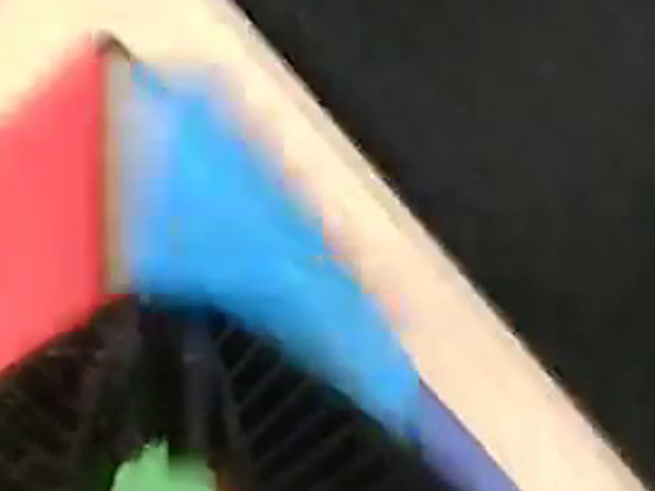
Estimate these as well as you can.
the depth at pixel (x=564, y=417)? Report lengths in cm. 14.0 cm
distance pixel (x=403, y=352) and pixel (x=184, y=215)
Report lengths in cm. 3.2 cm
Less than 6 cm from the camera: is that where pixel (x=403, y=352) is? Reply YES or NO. NO
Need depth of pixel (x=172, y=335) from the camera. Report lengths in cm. 12.8 cm
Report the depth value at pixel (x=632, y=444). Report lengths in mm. 148 mm
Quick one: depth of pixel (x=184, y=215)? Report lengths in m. 0.122 m
